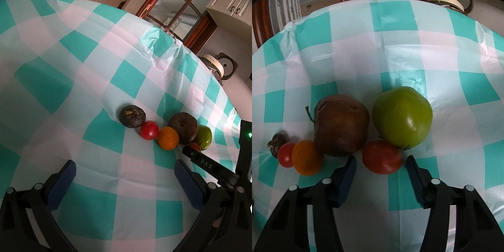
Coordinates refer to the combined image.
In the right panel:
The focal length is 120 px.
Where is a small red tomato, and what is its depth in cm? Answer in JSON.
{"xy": [382, 157], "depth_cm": 10.5}
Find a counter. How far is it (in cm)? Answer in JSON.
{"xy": [478, 116], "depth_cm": 11.0}
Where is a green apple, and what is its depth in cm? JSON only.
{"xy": [402, 117], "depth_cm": 9.9}
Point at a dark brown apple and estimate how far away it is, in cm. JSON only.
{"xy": [341, 126], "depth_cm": 9.7}
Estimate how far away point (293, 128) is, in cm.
15.1
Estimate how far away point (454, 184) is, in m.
0.103
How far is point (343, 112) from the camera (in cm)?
10.0
